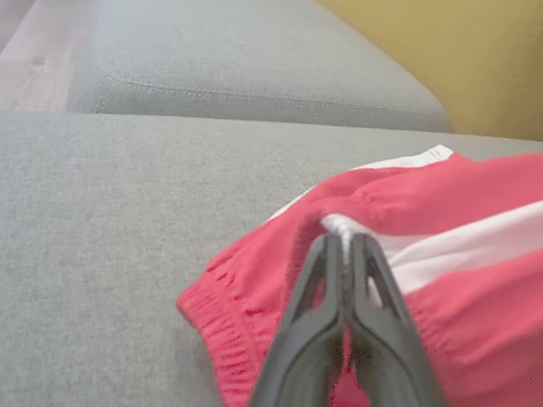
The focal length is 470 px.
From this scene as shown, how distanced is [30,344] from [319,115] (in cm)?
51.8

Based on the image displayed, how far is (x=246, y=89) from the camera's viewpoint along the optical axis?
643mm

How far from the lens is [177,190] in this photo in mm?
325

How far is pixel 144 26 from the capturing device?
738mm

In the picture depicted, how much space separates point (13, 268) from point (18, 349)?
51 millimetres

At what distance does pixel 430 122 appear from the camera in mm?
738

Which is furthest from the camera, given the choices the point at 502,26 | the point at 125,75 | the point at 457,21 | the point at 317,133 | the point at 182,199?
the point at 457,21

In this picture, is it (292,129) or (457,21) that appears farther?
(457,21)

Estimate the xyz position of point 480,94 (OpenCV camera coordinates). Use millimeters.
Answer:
(350, -183, 749)

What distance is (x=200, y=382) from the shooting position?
0.682 feet

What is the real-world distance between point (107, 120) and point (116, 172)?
4.16 inches

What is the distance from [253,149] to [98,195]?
5.34 inches

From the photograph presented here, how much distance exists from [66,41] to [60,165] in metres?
1.547

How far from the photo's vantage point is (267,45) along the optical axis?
736 mm

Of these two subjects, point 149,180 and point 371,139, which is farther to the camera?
point 371,139

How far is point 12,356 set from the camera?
20.8 cm

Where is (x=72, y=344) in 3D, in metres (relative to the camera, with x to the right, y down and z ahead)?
(-0.085, 0.061, 0.216)

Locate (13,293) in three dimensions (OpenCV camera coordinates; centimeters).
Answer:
(-11.8, 4.2, 23.6)

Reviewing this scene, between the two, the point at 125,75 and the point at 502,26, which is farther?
the point at 502,26

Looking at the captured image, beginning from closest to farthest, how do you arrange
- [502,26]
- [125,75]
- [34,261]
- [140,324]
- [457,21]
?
[140,324]
[34,261]
[125,75]
[502,26]
[457,21]

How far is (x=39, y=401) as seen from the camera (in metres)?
0.194

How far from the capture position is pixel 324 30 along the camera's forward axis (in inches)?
35.03

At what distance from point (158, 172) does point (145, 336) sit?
5.87 inches
